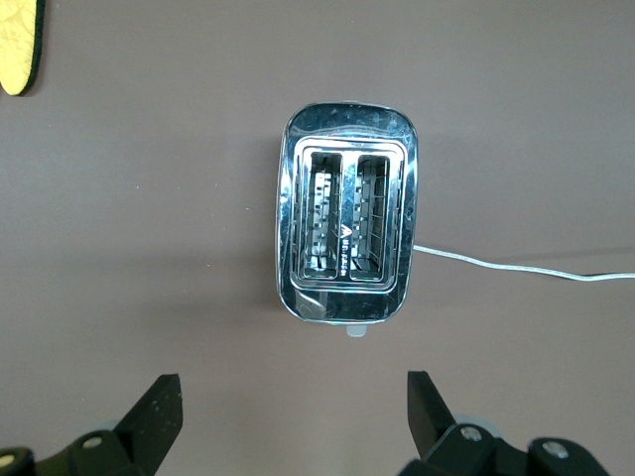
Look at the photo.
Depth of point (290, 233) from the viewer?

0.431 metres

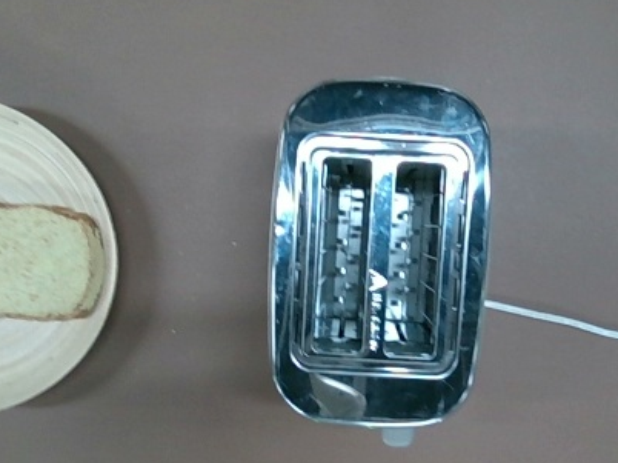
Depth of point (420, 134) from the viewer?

0.412 metres

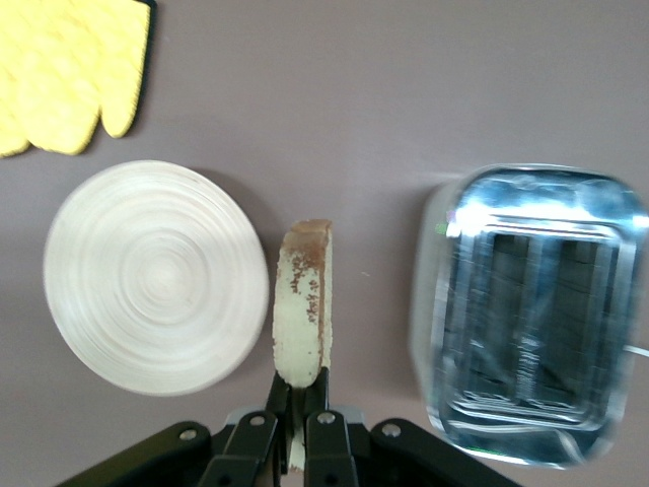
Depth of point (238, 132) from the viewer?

0.514 metres

